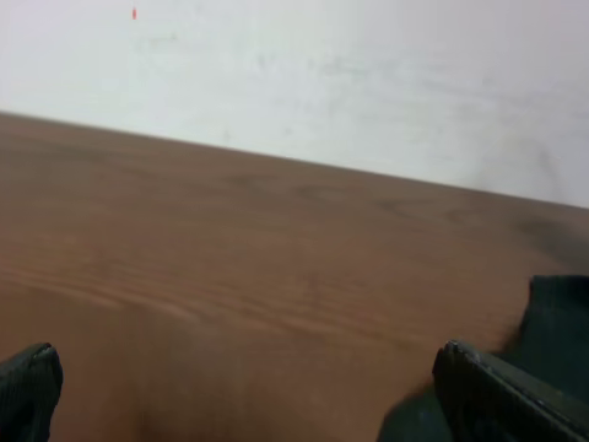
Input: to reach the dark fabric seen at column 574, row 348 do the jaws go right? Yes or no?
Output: yes
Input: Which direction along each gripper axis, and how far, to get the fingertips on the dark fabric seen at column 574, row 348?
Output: 28.3 cm to the right / 17.7 cm down / 18.9 cm forward
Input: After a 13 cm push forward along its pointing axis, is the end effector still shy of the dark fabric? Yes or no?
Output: yes
